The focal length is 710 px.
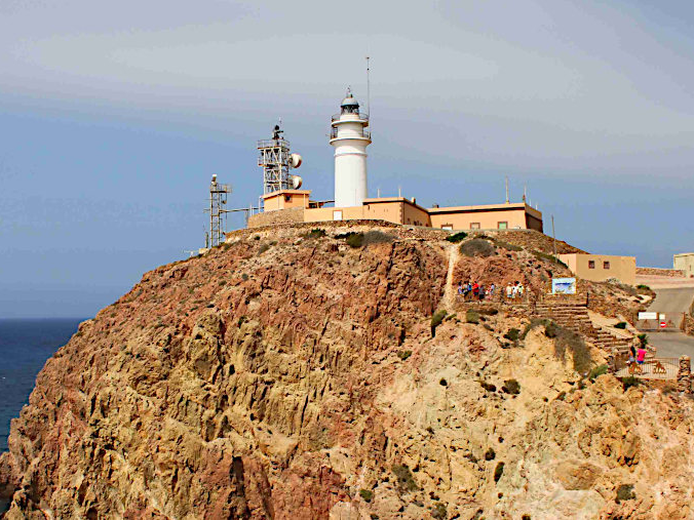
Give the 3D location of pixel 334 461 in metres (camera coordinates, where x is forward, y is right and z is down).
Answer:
(32.75, -0.62, 9.33)

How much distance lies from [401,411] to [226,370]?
29.2ft

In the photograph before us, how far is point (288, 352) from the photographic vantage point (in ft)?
115

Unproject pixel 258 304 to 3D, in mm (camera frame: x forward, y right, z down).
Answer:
(36521, -4643, 2307)

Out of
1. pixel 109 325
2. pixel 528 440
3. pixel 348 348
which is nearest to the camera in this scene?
pixel 528 440

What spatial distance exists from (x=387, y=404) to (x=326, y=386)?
120 inches

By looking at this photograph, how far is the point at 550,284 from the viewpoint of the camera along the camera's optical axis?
3706cm

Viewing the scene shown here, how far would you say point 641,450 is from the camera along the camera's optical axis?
2589 centimetres

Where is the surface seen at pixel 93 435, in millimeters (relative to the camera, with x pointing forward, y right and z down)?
(34680, -12767, 8874)

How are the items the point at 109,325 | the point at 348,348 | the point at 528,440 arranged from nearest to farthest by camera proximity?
1. the point at 528,440
2. the point at 348,348
3. the point at 109,325

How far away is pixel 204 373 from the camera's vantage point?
34685 millimetres

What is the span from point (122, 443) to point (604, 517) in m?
21.6

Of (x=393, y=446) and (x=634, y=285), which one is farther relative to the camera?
(x=634, y=285)

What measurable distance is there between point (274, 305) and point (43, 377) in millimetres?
18938

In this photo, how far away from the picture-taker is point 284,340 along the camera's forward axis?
35330 millimetres

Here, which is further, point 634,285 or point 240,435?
point 634,285

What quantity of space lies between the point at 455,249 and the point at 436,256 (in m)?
1.60

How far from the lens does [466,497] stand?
3024 centimetres

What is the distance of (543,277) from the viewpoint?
37.5 meters

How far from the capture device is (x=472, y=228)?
4586cm

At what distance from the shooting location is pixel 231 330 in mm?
35755

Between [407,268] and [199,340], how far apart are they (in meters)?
11.3
